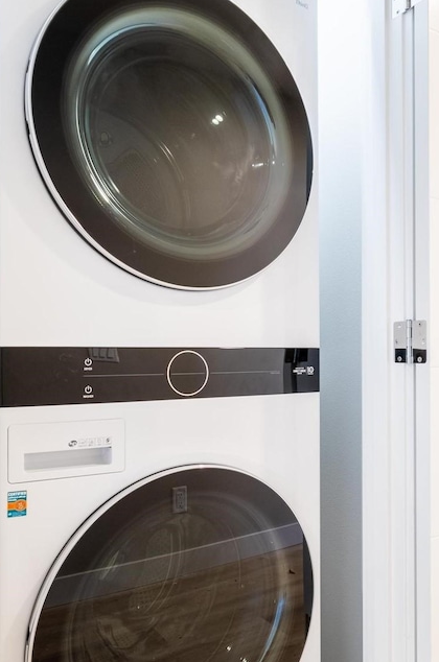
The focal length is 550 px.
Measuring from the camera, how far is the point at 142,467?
1009 mm

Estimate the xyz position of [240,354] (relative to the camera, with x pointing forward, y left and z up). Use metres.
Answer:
(1.12, -0.04, -0.05)

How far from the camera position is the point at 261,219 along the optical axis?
1.16 meters

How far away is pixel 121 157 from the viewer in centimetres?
100

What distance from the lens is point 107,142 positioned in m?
0.99

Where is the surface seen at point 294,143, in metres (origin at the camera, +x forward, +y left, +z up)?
(1.21, -0.16, 0.40)

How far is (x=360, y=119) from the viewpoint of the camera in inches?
60.9

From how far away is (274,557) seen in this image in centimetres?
113

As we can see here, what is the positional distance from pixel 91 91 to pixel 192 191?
0.79 ft

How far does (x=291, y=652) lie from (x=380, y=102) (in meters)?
1.23

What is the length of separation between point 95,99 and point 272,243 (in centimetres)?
43

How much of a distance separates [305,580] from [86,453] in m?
0.57

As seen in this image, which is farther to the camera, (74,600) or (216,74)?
(216,74)

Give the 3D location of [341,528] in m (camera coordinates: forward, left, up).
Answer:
(1.56, -0.35, -0.58)

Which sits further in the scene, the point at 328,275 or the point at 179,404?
the point at 328,275

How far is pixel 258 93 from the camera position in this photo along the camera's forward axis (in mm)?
1171

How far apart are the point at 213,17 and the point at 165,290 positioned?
0.54 metres

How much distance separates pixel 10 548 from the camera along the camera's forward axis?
2.90ft

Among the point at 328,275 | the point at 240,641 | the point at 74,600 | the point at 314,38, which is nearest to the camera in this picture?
the point at 74,600

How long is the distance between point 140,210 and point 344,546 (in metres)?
1.11

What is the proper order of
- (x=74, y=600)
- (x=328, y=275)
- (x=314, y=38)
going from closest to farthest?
(x=74, y=600)
(x=314, y=38)
(x=328, y=275)

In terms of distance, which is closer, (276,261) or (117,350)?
(117,350)

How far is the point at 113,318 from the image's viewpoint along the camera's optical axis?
1.00m
